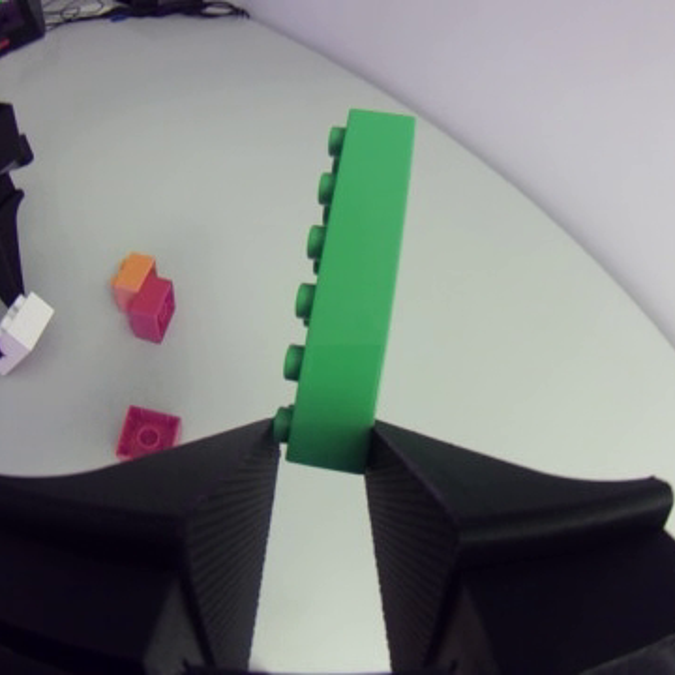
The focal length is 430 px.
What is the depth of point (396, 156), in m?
0.13
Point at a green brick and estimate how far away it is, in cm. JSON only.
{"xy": [353, 282], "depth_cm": 12.1}
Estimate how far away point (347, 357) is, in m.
0.12
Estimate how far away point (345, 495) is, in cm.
24.4
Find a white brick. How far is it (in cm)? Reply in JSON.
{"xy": [21, 327], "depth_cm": 19.5}
